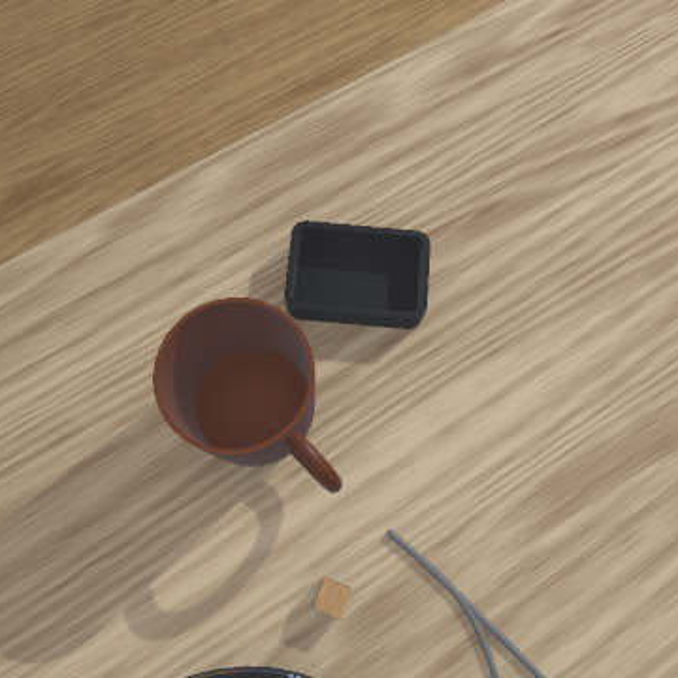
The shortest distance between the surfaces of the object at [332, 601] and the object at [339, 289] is 167 millimetres.
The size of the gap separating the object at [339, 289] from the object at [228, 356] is 25 millimetres.
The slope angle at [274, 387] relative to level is 0°.
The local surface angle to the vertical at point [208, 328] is 1°.
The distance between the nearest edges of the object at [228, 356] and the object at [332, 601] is 55 millimetres.
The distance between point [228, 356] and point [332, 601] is 171 millimetres.
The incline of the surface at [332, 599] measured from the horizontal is 0°.
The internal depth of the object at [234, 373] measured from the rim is 96 millimetres.
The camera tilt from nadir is 16°.
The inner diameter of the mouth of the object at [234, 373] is 80 millimetres.
